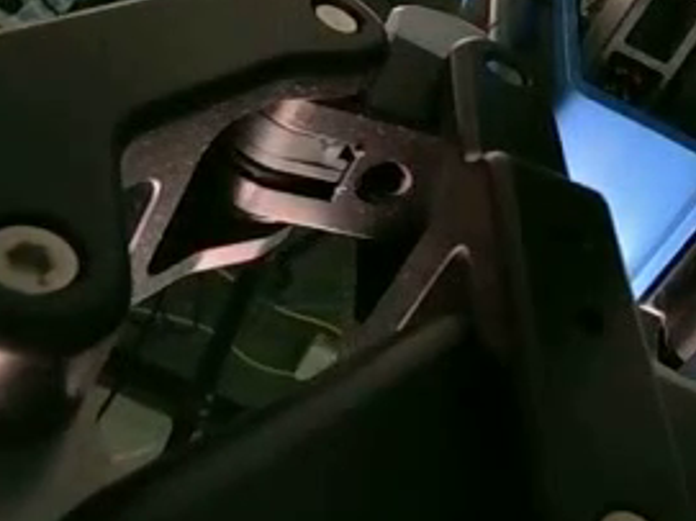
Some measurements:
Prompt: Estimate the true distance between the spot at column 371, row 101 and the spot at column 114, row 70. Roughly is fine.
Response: 3 centimeters

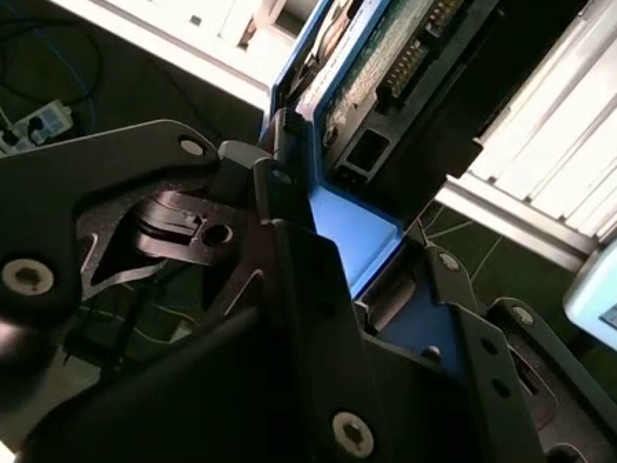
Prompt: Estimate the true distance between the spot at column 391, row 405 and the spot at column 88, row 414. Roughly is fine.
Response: 4 centimeters

